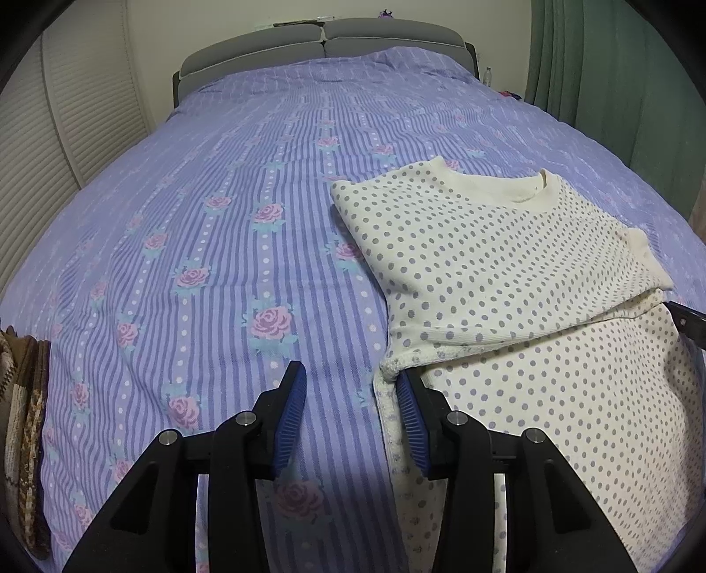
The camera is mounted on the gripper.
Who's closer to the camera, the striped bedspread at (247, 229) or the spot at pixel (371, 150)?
The striped bedspread at (247, 229).

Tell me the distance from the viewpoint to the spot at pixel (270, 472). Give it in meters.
0.063 m.

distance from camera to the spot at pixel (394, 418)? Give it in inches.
4.2 in.

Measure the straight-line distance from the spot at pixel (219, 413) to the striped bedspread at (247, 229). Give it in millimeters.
125 mm.

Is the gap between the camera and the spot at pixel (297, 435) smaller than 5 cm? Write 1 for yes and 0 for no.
0

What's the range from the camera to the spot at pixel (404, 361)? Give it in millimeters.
109 mm.

